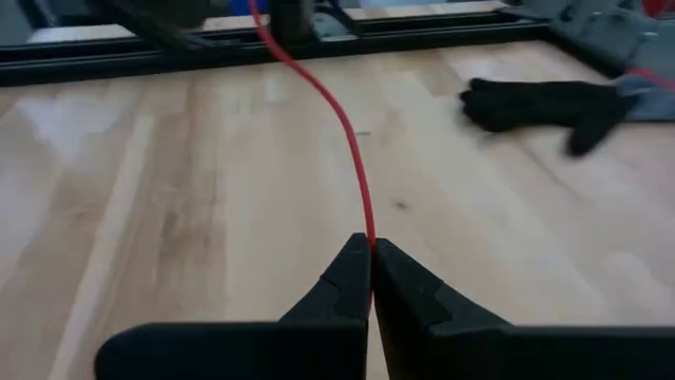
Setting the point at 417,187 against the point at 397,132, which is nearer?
the point at 417,187

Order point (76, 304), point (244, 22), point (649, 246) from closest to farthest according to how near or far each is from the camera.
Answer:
point (76, 304) < point (649, 246) < point (244, 22)

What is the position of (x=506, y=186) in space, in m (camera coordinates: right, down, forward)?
(0.135, -0.004, 0.274)

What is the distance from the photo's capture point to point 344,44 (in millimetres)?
435

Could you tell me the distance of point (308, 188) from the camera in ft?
0.89

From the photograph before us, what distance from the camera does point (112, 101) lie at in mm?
360

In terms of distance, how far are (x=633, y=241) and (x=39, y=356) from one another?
0.37 m

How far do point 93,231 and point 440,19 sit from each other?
0.49 m

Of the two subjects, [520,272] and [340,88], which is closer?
[520,272]

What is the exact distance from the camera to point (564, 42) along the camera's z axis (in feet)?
1.52

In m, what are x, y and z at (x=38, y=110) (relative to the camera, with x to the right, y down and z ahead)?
(-0.308, -0.083, 0.346)

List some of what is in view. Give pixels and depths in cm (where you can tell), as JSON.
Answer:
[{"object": "thin red cord", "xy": [335, 106]}, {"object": "black glove", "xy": [548, 105], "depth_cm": 33.8}]

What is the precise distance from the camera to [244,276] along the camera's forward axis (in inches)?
8.43

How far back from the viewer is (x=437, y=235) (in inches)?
9.37

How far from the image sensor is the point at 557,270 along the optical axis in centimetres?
21.9

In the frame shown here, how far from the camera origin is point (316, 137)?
0.32 meters

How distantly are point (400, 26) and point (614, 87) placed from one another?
27.0cm

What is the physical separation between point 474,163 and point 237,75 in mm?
283
